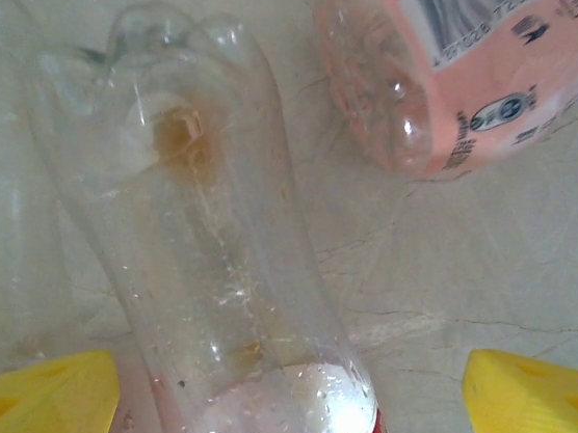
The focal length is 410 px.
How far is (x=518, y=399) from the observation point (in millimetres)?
73

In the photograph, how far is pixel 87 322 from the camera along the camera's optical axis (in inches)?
5.73

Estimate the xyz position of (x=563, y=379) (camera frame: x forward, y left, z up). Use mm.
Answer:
(74, -50, -30)

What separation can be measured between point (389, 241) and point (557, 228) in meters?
0.067

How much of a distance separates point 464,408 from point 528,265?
6.4 cm

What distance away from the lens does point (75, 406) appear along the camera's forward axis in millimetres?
76

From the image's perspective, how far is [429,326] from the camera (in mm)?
158

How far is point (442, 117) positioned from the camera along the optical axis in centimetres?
8.7

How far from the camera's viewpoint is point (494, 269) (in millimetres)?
157

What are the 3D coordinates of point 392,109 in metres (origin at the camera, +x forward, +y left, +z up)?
(0.094, -0.024, 0.025)

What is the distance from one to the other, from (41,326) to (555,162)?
0.199 meters

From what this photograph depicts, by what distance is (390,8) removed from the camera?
8.7 centimetres

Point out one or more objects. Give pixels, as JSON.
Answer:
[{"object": "red-labelled bottle", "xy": [221, 278]}]

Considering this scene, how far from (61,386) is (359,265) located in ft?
0.343

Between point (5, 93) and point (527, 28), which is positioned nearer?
point (527, 28)

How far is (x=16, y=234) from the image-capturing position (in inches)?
5.46

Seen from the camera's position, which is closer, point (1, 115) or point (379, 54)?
point (379, 54)

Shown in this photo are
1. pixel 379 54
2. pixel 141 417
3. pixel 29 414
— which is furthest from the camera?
pixel 141 417
